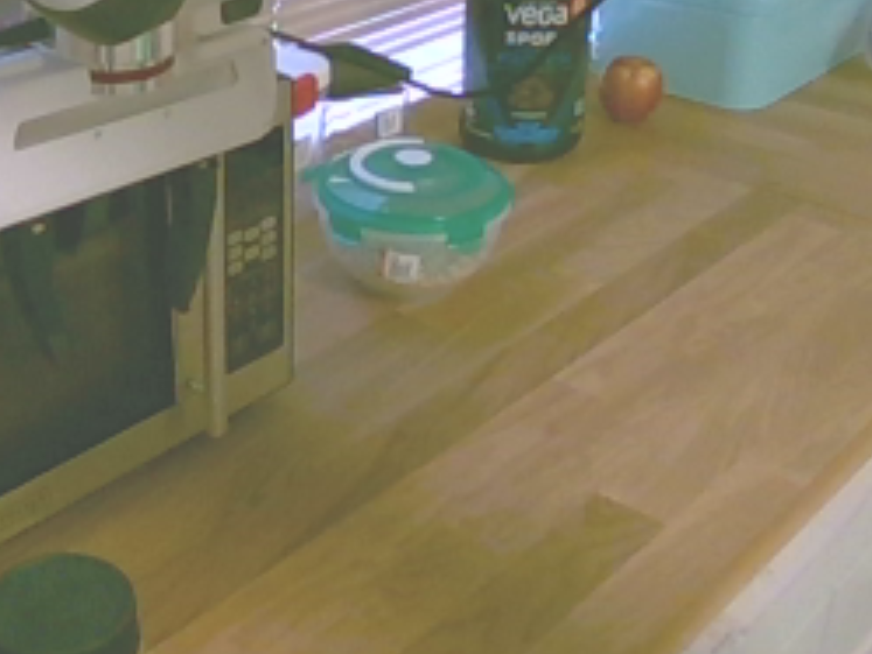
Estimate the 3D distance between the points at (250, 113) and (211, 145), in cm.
2.9
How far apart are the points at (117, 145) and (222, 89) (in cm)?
7.0
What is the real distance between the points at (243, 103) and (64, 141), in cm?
11.5
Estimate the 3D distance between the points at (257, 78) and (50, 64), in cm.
13.2
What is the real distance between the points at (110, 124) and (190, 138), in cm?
5.6
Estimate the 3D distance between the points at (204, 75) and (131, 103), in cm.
4.8
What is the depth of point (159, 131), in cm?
72.8
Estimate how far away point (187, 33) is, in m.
0.68
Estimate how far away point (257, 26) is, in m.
0.73
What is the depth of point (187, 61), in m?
0.72
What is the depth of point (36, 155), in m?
0.68
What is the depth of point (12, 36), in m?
0.66
